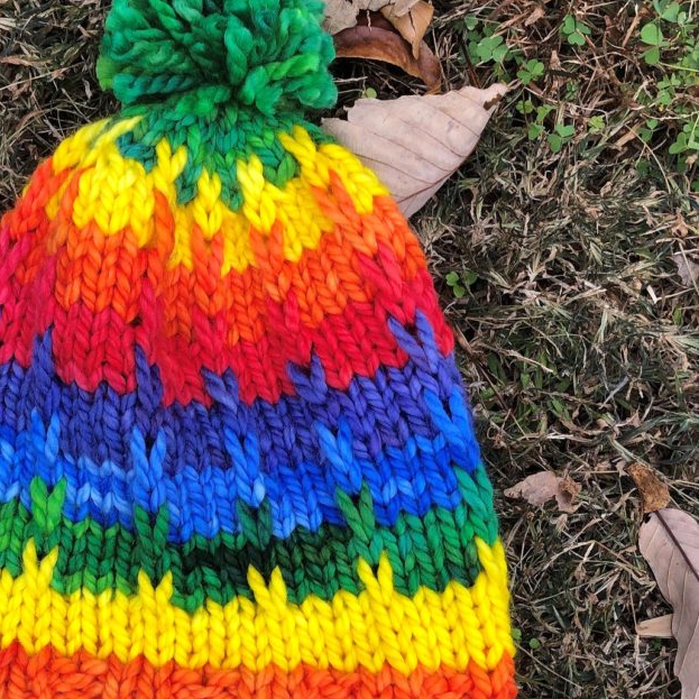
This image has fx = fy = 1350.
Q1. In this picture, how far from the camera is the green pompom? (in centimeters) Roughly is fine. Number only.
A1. 48

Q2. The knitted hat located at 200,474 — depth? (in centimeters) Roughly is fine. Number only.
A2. 50

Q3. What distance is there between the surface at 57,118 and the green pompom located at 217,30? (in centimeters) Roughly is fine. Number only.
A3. 9

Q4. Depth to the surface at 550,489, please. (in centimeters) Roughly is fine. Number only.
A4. 56

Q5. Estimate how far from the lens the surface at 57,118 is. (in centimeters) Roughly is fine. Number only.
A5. 54

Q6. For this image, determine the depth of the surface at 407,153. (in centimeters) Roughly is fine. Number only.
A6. 53

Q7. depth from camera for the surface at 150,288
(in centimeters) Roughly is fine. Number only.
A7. 49

